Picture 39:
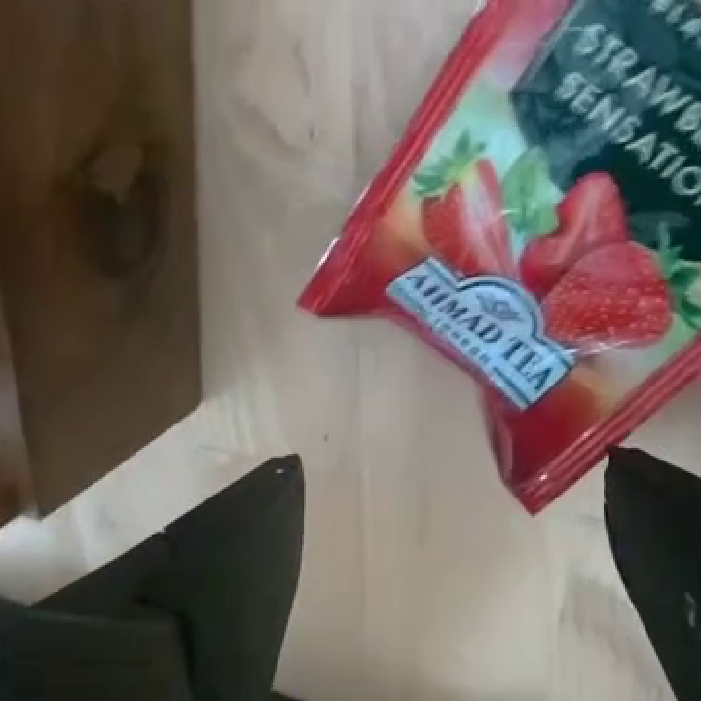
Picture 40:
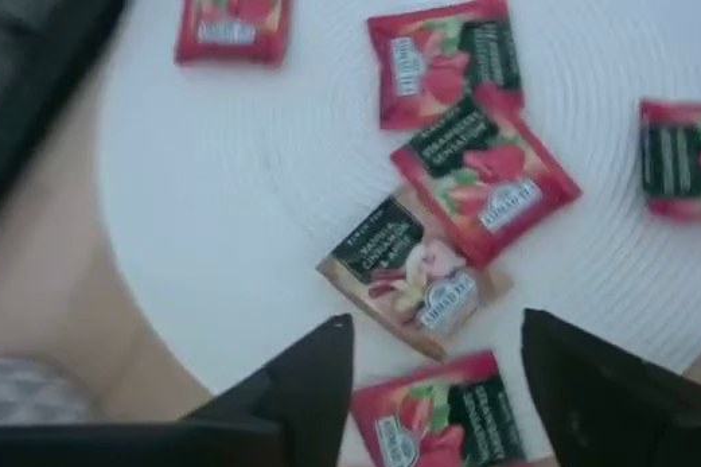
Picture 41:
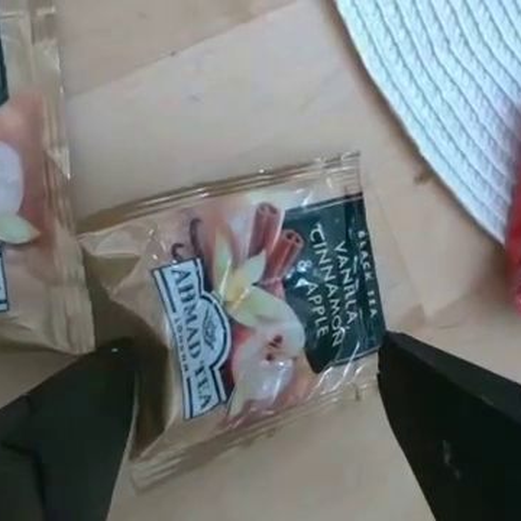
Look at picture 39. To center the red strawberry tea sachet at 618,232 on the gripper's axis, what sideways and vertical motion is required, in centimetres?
2.7 right and 4.0 up
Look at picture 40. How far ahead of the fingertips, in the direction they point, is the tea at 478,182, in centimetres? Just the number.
11.7
